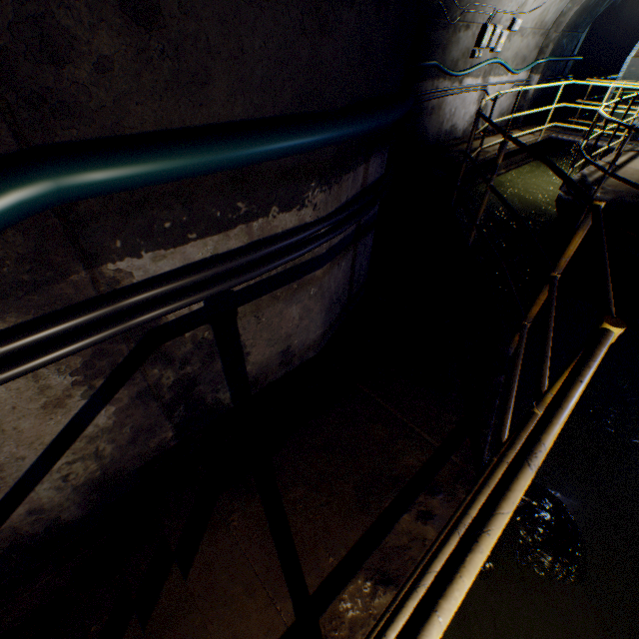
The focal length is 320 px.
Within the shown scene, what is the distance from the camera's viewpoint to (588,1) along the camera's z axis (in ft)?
29.0

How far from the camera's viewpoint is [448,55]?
264 inches

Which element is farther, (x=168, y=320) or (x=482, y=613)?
(x=482, y=613)

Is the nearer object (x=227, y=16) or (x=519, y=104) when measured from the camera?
(x=227, y=16)

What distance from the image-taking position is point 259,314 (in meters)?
1.92

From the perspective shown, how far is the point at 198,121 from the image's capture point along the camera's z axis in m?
1.14

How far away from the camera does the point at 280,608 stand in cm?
145

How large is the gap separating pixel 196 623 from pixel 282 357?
1.45 m

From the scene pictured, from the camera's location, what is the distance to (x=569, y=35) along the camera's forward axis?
9727 mm

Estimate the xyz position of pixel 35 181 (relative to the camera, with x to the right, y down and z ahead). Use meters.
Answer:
(-0.75, -0.37, 0.85)

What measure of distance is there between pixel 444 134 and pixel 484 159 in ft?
4.98

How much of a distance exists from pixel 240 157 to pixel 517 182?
34.1 ft

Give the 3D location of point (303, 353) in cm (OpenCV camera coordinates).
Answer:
(-13, 27, 248)

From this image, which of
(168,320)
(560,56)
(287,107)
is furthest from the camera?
(560,56)

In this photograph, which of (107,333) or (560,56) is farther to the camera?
(560,56)

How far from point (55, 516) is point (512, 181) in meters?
11.2

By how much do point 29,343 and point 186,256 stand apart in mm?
625

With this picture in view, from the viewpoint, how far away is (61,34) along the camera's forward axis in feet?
2.66

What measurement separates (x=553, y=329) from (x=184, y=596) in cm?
495

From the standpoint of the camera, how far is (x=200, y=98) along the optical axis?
3.61ft

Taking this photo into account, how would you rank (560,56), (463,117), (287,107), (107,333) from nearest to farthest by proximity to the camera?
(107,333) → (287,107) → (463,117) → (560,56)

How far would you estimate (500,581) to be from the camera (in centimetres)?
232

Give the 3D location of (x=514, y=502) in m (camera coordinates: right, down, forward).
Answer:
(0.41, 0.38, 0.66)
